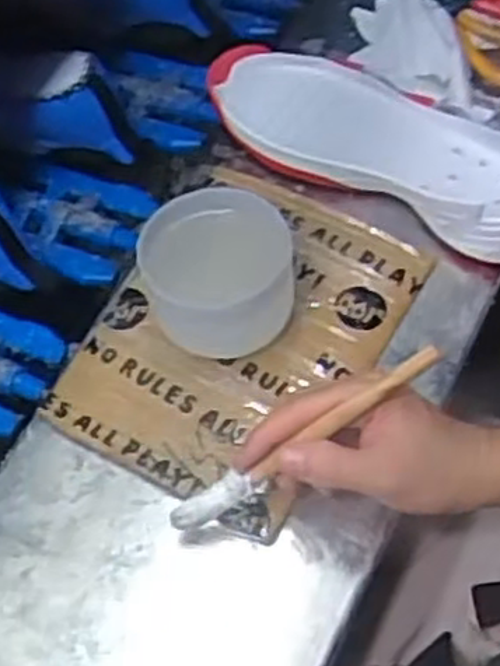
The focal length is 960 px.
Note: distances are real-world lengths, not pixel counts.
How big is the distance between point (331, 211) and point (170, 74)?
246 millimetres

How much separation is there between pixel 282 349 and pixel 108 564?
179 mm

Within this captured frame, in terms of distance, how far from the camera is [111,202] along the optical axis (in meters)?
0.77

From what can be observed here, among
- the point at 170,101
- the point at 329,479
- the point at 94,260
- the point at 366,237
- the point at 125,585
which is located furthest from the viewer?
the point at 170,101

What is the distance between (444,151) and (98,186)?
0.28 metres

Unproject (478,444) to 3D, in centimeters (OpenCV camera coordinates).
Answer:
(12.4, 6.1, 53.1)

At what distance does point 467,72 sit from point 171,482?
39.2 cm

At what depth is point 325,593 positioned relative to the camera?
564 mm

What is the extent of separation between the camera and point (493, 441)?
53.2 cm

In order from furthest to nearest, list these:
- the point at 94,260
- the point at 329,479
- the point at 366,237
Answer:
the point at 94,260 > the point at 366,237 > the point at 329,479

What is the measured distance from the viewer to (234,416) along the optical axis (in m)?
0.61

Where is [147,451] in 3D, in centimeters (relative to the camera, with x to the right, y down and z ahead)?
(-6.5, 7.5, 60.4)

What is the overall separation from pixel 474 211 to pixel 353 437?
0.614 ft

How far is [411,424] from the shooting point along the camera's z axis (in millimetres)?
523

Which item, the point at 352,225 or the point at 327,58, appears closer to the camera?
the point at 352,225

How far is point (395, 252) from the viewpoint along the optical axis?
67.2cm

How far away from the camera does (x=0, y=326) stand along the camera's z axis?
2.354 feet

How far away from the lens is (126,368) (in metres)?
0.64

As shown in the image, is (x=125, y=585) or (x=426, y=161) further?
(x=426, y=161)

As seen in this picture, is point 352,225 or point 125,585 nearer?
point 125,585

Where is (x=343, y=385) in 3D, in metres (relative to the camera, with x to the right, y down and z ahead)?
(0.051, 0.029, 0.530)

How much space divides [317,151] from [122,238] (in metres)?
0.17

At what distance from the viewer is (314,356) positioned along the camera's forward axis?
25.19 inches
